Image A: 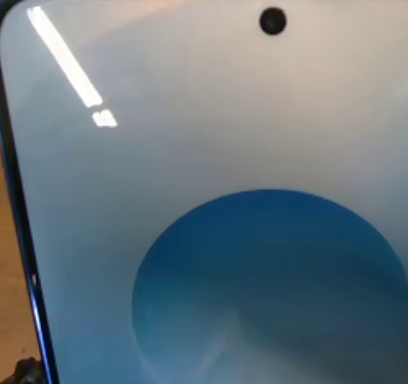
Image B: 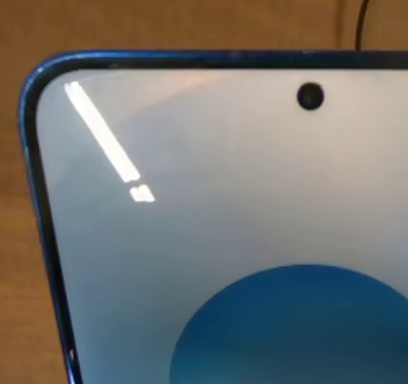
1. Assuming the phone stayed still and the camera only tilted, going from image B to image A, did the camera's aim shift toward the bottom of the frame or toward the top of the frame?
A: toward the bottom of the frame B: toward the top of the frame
A
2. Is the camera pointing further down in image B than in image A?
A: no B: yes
A
